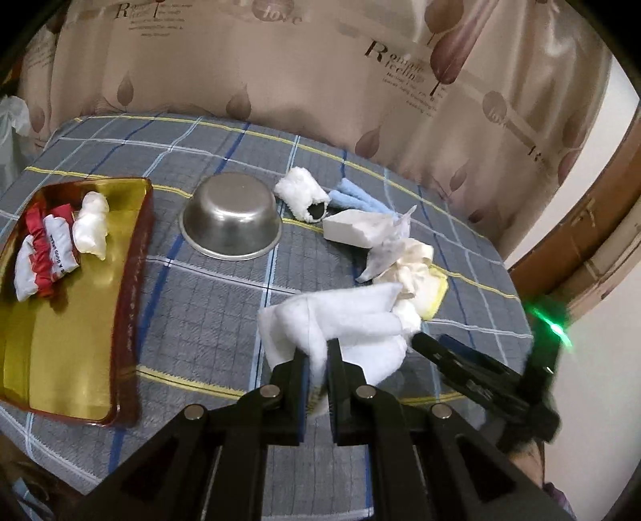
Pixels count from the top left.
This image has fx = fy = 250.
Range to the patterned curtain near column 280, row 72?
331 mm or so.
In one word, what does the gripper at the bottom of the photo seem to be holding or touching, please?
Cloth
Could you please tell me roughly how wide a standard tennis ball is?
A standard tennis ball is about 6.7 centimetres across.
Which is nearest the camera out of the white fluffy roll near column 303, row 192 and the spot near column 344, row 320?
The spot near column 344, row 320 is in front.
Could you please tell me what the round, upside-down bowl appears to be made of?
Shiny metal, probably steel
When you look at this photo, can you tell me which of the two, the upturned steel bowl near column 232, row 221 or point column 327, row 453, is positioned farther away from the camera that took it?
The upturned steel bowl near column 232, row 221 lies farther out.
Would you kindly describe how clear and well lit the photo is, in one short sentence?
The photo is fairly clear and evenly lit, with dark corners around the edge of the view.
